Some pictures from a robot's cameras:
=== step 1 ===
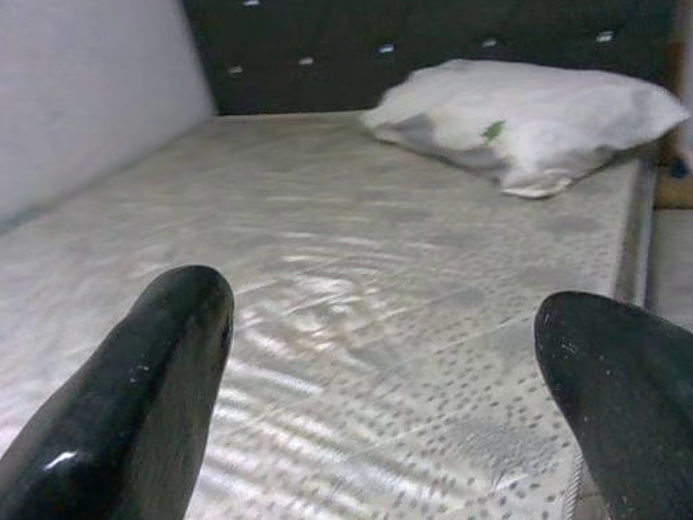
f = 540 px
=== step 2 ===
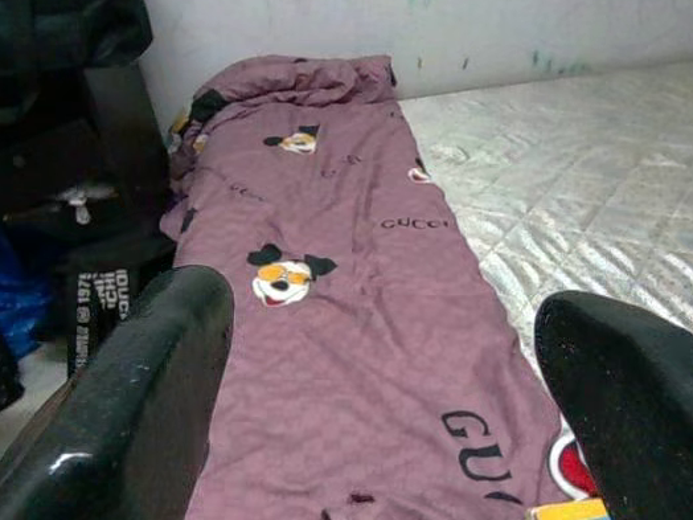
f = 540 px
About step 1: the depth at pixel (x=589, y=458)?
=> 87mm
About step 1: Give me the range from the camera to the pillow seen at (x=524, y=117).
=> 967mm
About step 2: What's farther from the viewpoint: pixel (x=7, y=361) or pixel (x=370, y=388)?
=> pixel (x=7, y=361)
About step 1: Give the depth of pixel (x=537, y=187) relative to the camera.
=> 953mm
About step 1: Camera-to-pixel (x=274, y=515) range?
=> 505mm
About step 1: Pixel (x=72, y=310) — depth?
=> 918mm
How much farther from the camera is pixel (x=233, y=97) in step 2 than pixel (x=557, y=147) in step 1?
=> 329mm
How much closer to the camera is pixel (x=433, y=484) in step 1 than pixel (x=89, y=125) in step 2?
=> 467mm
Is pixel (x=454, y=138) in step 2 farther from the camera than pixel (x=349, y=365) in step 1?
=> yes
